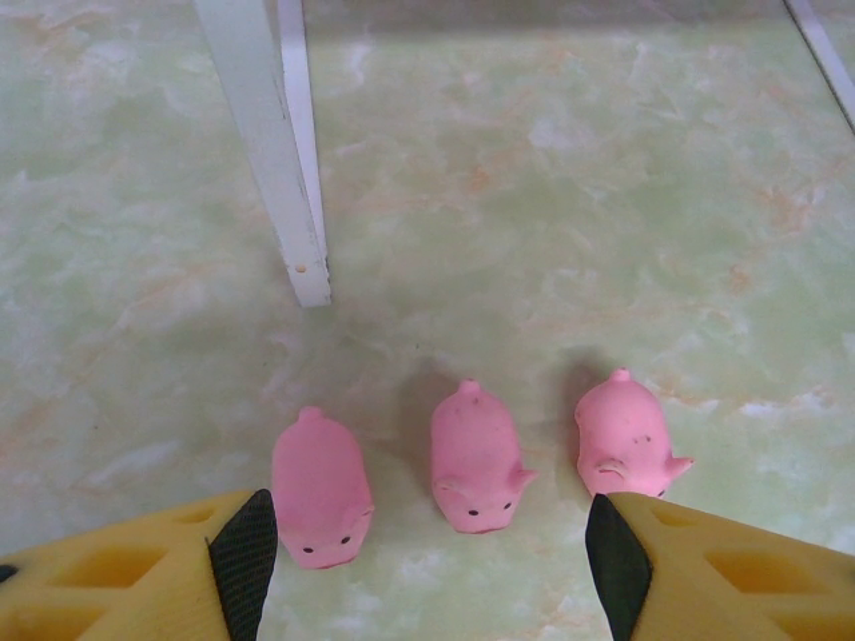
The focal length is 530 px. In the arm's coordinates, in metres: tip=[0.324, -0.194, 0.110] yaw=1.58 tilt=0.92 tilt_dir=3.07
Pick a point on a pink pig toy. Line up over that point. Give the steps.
Pink pig toy: at (322, 494)
Going straight down, the gripper lands at: (403, 513)
Error right in the image ≈ -0.026 m
Error up in the image ≈ 0.003 m
Image right, in the arm's axes = (cos(yaw), sin(yaw)) = (cos(1.58), sin(1.58)) = (-0.009, 1.000)
Image up, in the arm's axes = (-sin(yaw), cos(yaw)) = (-1.000, -0.009)
Move = error right × image right + error up × image up = -0.026 × (-0.009, 1.000) + 0.003 × (-1.000, -0.009) = (-0.003, -0.026) m
New position = tip + move = (0.324, -0.194) + (-0.003, -0.026) = (0.321, -0.220) m
Distance to move = √((-0.003)² + (-0.026)²) = 0.026 m
Already lined up (within 0.02 m)? 0.026 ≥ 0.02, so no
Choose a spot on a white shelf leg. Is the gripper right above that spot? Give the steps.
White shelf leg: at (242, 27)
Going straight down, the gripper lands at: (403, 513)
Error right in the image ≈ -0.038 m
Error up in the image ≈ 0.074 m
Image right, in the arm's axes = (cos(yaw), sin(yaw)) = (cos(1.58), sin(1.58)) = (-0.009, 1.000)
Image up, in the arm's axes = (-sin(yaw), cos(yaw)) = (-1.000, -0.009)
Move = error right × image right + error up × image up = -0.038 × (-0.009, 1.000) + 0.074 × (-1.000, -0.009) = (-0.074, -0.039) m
New position = tip + move = (0.324, -0.194) + (-0.074, -0.039) = (0.250, -0.233) m
Distance to move = √((-0.074)² + (-0.039)²) = 0.084 m
Lined up (within 0.02 m)? 0.084 ≥ 0.02, so no
